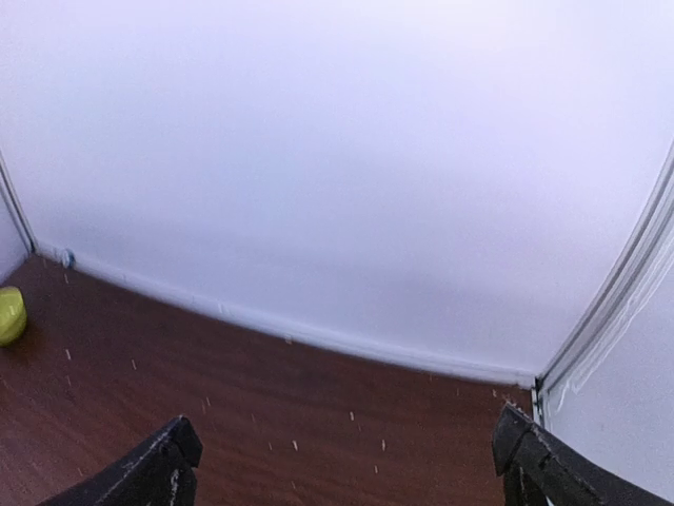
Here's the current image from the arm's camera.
Work out how far the point at (311, 380) is from the camera's viewpoint.
=> about 49 cm
Work out how far the point at (396, 259) is from the camera's viewpoint.
=> about 45 cm
Work out how far the point at (487, 392) is from the camera's viewpoint.
=> about 48 cm
Work out how far the point at (516, 93) is from the camera's viewpoint.
=> about 30 cm
